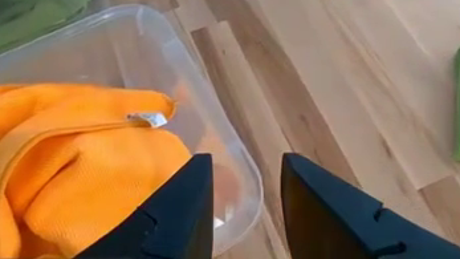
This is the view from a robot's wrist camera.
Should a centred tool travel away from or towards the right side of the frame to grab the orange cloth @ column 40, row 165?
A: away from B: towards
A
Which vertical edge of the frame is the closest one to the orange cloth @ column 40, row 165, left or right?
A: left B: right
A
